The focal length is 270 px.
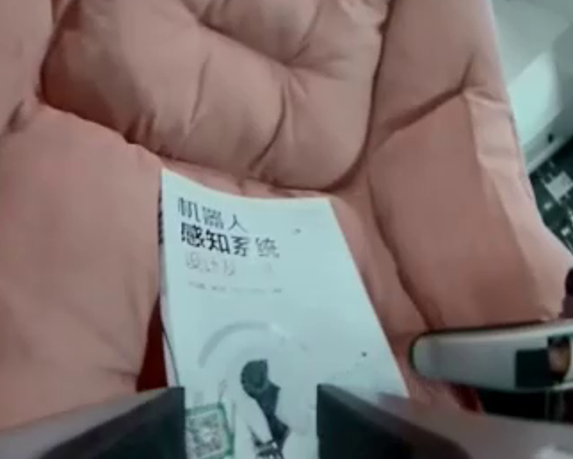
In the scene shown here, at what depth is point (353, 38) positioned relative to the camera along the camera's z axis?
0.289 metres

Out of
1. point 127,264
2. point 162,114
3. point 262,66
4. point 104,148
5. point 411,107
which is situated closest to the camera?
point 127,264

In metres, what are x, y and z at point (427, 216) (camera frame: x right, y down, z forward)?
(0.144, -0.016, 0.268)

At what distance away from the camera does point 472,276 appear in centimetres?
22.6

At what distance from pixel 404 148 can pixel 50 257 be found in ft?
1.127

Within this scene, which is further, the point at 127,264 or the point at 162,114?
the point at 162,114

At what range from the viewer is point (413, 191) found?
287 mm

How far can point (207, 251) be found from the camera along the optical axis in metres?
0.178

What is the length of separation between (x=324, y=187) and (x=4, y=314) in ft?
1.003

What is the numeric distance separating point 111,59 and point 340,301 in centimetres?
26.3

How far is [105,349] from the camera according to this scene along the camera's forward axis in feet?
0.312

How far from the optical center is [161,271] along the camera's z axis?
0.468 feet

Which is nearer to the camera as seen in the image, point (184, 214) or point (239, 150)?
point (184, 214)

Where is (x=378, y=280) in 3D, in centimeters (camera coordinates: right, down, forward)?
(9.3, 5.0, 26.8)

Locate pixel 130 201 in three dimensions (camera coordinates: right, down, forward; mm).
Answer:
(-92, -19, 145)

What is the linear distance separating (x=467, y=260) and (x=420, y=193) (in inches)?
3.34

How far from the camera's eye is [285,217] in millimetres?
257

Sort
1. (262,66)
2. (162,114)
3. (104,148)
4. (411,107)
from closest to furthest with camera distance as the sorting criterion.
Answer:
(104,148) → (162,114) → (262,66) → (411,107)

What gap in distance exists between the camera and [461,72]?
0.301 meters

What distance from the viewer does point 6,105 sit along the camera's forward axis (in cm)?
8.8

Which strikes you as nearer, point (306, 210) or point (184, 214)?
point (184, 214)

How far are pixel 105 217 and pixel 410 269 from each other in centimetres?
26.6

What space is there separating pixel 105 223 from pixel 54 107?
0.111 metres
